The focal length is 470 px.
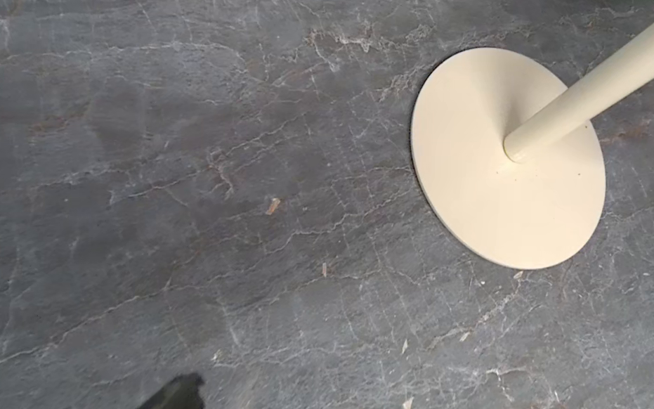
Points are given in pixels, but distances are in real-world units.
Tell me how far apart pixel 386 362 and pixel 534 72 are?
20.1 cm

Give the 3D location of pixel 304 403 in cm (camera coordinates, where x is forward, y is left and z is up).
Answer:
(23.0, 0.6, -8.1)

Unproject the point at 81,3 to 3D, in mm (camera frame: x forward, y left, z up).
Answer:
(261, 119, 97)

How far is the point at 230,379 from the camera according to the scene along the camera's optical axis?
0.228m

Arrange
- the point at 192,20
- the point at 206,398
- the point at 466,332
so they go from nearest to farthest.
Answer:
the point at 206,398 < the point at 466,332 < the point at 192,20

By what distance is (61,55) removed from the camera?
0.829 ft

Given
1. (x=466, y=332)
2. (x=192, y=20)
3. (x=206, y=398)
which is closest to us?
(x=206, y=398)

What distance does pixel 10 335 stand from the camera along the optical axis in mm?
223

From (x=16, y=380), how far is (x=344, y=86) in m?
0.183

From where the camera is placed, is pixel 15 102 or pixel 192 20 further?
pixel 192 20

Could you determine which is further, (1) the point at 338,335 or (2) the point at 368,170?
(2) the point at 368,170

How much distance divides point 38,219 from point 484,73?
241 mm

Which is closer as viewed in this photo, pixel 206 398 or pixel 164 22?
pixel 206 398

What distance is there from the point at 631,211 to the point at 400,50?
187 mm

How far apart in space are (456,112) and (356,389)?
0.154 m

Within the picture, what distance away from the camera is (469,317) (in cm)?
25.1

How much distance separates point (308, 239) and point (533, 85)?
0.178 m

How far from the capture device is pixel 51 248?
0.232m

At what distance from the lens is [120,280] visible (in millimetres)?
232

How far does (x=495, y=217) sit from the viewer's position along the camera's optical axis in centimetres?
26.5

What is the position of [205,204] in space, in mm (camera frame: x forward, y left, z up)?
(246, 54, 2)

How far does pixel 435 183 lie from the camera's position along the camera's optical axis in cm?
26.4

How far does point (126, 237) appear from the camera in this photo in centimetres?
23.7
